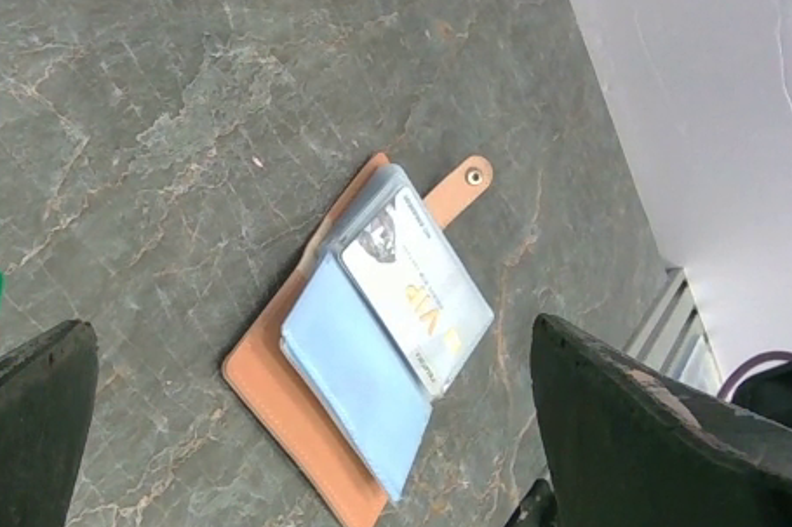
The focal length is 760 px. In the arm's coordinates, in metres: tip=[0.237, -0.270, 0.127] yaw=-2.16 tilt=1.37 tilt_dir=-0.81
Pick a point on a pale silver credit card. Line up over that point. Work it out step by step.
Pale silver credit card: pixel (402, 265)
Spot straight below the gripper: (29, 412)
Error right in the picture ≈ 0.158 m
Error up in the picture ≈ 0.083 m
Picture right, in the arm's axes = (cos(yaw), sin(yaw)) = (cos(-2.16), sin(-2.16)) = (-0.556, -0.831)
Picture up, in the arm's axes = (-sin(yaw), cos(yaw)) = (0.831, -0.556)
Move = error right × picture right + error up × picture up = 0.158 × (-0.556, -0.831) + 0.083 × (0.831, -0.556) = (-0.019, -0.177) m
Target = tip + move = (0.237, -0.270) + (-0.019, -0.177) = (0.218, -0.447) m
Length of the move = √((-0.019)² + (-0.177)²) = 0.178 m
Lined up before the move (within 0.02 m)? 0.178 ≥ 0.02, so no
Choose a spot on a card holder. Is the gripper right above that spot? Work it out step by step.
Card holder: pixel (263, 380)
Spot straight below the gripper: (29, 412)
Error right in the picture ≈ 0.090 m
Error up in the picture ≈ 0.023 m
Picture right, in the arm's axes = (cos(yaw), sin(yaw)) = (cos(-2.16), sin(-2.16)) = (-0.556, -0.831)
Picture up, in the arm's axes = (-sin(yaw), cos(yaw)) = (0.831, -0.556)
Move = error right × picture right + error up × picture up = 0.090 × (-0.556, -0.831) + 0.023 × (0.831, -0.556) = (-0.031, -0.088) m
Target = tip + move = (0.237, -0.270) + (-0.031, -0.088) = (0.206, -0.358) m
Length of the move = √((-0.031)² + (-0.088)²) = 0.093 m
Lined up (within 0.02 m)? 0.093 ≥ 0.02, so no
